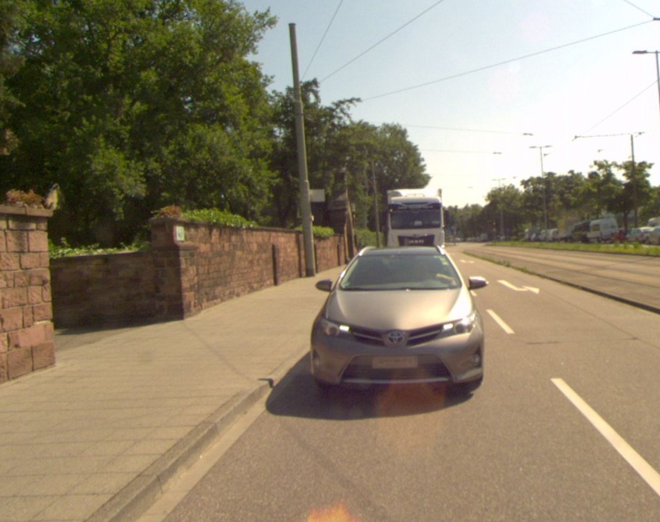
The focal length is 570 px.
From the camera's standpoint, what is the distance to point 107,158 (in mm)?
24660

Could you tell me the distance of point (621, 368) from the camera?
21.7 ft

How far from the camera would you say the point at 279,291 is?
18626 mm

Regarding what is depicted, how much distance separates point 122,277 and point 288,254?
9624 millimetres

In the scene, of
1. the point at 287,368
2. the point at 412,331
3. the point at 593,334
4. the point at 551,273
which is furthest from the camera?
the point at 551,273

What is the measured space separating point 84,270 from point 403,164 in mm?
65719

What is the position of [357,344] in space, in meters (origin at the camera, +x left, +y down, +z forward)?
(-0.31, 0.76, 5.34)

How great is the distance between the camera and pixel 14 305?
7318 mm

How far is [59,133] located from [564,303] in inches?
915

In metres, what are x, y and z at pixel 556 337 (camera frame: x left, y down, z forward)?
(-3.69, 1.24, 8.83)

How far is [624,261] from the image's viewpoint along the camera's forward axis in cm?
2487

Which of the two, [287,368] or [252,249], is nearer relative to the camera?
[287,368]

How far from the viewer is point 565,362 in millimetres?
7131

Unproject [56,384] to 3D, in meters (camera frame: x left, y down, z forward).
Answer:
(3.18, 1.47, 7.60)

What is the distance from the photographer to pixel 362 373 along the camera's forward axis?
208 inches

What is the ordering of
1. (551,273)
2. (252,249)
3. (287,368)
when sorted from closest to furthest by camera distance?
(287,368), (252,249), (551,273)

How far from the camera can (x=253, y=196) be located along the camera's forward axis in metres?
32.8

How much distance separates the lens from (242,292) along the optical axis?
54.1ft

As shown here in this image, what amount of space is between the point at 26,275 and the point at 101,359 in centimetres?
220

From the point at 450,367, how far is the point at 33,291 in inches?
203

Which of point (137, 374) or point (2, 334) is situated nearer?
point (2, 334)

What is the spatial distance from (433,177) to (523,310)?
64.2m

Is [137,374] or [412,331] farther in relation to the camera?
[137,374]
